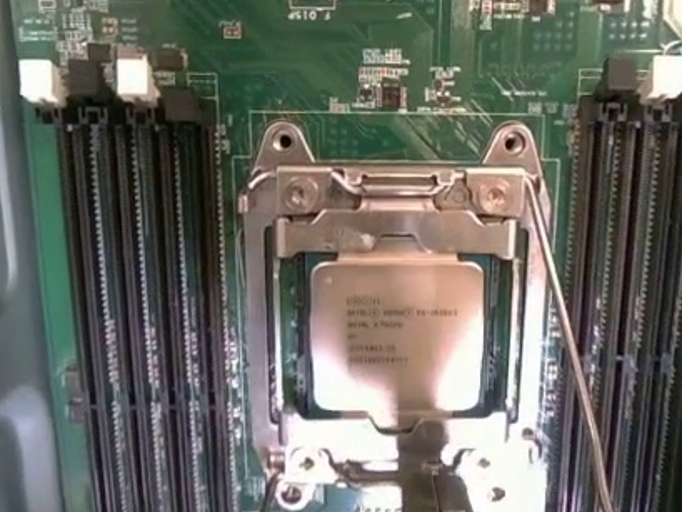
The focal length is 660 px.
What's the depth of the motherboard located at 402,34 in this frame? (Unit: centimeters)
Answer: It's 16 cm away.
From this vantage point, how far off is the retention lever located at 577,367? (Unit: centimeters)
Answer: 17 cm, roughly.
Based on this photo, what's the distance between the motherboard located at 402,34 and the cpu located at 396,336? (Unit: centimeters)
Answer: Around 7 cm.
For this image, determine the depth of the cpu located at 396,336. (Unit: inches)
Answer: I'd estimate 6 in.
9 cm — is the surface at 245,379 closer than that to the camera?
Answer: No
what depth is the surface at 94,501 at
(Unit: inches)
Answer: 7 in or so.
